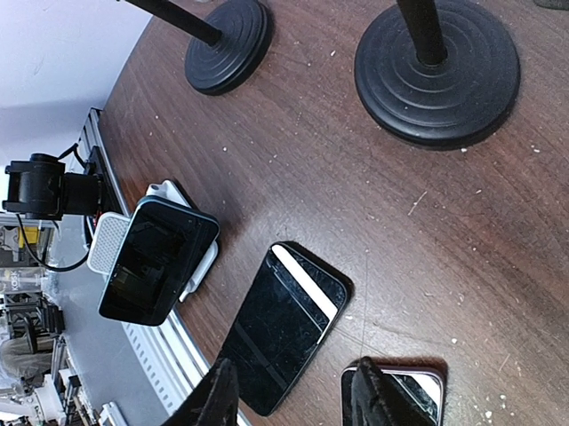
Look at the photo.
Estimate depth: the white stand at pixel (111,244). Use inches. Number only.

8.4

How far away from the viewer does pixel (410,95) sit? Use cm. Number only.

16.2

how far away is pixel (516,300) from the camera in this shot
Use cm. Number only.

13.6

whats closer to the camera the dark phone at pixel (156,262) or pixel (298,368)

pixel (298,368)

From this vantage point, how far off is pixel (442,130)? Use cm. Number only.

15.3

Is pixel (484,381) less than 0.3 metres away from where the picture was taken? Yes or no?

yes

